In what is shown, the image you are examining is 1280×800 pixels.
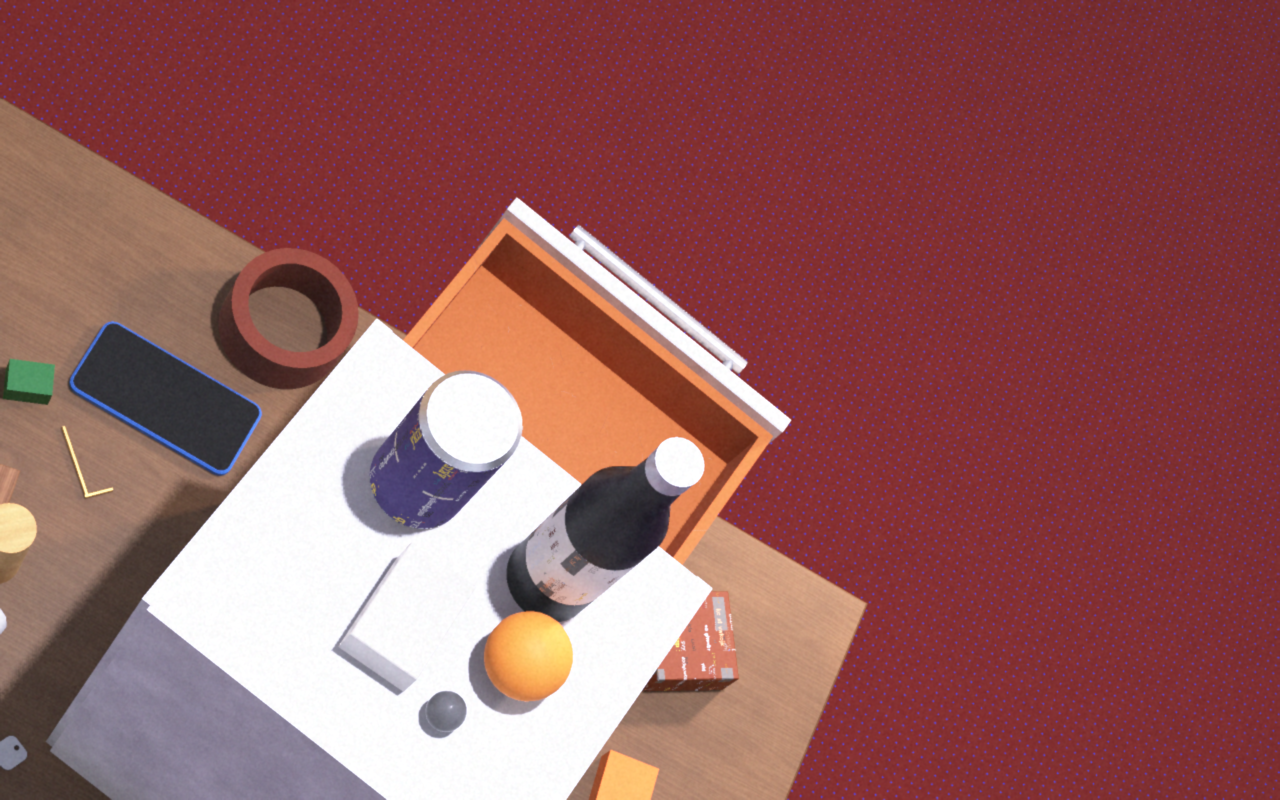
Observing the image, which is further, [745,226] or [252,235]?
[745,226]

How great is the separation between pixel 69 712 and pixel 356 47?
156.7cm

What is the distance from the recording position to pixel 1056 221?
3583 mm

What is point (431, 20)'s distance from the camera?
10.958ft

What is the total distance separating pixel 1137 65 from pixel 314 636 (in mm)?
2348

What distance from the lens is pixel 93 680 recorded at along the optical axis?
1.788 metres

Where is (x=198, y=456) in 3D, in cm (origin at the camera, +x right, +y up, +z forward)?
(-34.4, -4.4, 206.0)

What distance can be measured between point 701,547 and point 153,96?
4.104 ft

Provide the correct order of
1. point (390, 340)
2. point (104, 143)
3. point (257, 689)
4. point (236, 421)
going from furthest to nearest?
1. point (104, 143)
2. point (236, 421)
3. point (390, 340)
4. point (257, 689)

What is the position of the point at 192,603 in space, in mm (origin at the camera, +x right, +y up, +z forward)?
(-277, -126, 1636)

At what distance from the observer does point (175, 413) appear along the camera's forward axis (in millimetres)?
2065

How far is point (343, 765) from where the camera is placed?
1.635 meters

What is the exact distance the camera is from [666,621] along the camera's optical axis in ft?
5.735

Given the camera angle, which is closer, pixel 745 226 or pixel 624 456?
pixel 624 456

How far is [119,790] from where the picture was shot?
1923 millimetres

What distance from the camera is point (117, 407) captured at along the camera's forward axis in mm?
2050

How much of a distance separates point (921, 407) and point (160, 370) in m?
1.517
